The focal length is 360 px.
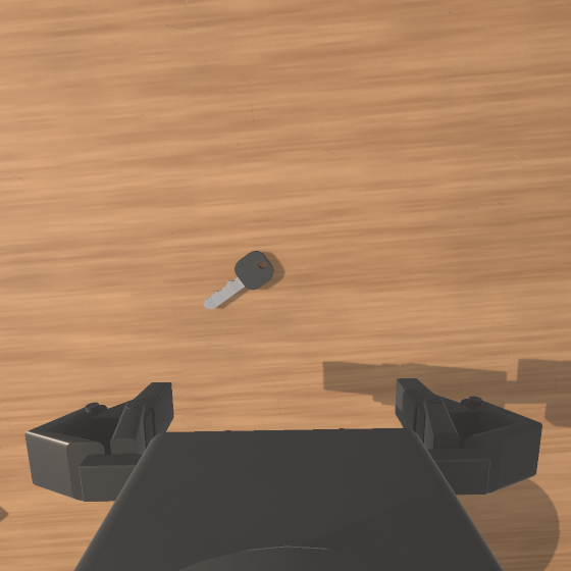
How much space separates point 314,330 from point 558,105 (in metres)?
0.17

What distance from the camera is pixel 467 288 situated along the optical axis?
0.19m

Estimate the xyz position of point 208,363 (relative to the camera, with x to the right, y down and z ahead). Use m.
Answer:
(-0.044, 0.044, 0.202)

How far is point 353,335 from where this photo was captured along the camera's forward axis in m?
0.20

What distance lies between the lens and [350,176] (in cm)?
18.2

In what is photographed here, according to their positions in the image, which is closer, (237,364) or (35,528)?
(237,364)

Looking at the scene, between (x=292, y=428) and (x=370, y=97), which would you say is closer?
(x=370, y=97)

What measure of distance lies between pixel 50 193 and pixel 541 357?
28.0 centimetres

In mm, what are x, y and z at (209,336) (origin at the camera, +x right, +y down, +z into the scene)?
(-42, 29, 199)

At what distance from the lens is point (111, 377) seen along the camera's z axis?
204 mm

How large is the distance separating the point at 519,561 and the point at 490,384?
0.13 m

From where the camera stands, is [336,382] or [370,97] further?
[336,382]

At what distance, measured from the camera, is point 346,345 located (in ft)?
0.66

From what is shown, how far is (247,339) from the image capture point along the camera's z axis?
199mm

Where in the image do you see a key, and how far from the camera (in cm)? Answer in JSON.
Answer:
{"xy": [244, 278], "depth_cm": 18.9}

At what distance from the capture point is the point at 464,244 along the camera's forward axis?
0.19 metres

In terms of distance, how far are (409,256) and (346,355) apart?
0.211 ft

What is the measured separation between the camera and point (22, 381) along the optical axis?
20.5cm
